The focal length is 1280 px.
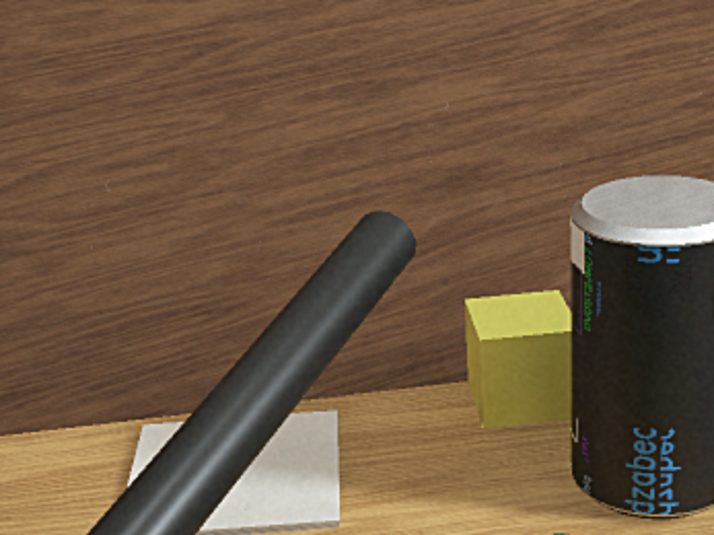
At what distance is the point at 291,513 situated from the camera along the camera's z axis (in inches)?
20.29

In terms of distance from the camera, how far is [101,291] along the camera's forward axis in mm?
819

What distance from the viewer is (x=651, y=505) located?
0.493 metres

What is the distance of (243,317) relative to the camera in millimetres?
877

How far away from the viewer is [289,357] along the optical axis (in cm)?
36.6

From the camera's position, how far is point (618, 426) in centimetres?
48.6

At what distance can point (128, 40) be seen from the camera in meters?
0.778

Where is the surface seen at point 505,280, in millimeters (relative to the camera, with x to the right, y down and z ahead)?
(113, 11, 980)

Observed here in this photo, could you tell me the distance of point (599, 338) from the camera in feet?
1.569

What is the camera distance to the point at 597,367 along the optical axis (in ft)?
1.587
